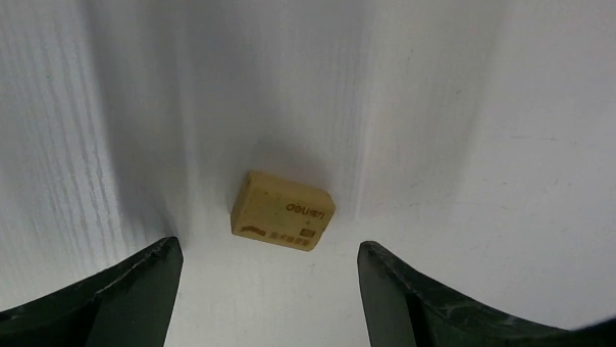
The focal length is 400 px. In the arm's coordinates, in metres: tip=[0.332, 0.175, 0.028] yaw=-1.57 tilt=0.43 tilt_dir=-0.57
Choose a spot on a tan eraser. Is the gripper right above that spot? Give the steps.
Tan eraser: pixel (281, 210)
Going straight down, the gripper lands at: (267, 248)
Error right in the image ≈ 0.006 m
Error up in the image ≈ 0.016 m
Image right, in the arm's axes = (cos(yaw), sin(yaw)) = (cos(-1.57), sin(-1.57)) = (0.001, -1.000)
Image up, in the arm's axes = (-sin(yaw), cos(yaw)) = (1.000, 0.001)
Move = error right × image right + error up × image up = 0.006 × (0.001, -1.000) + 0.016 × (1.000, 0.001) = (0.016, -0.006) m
New position = tip + move = (0.332, 0.175) + (0.016, -0.006) = (0.348, 0.169) m
Distance to move = √(0.016² + (-0.006)²) = 0.017 m
Lined up (within 0.02 m)? 0.017 < 0.02, so yes
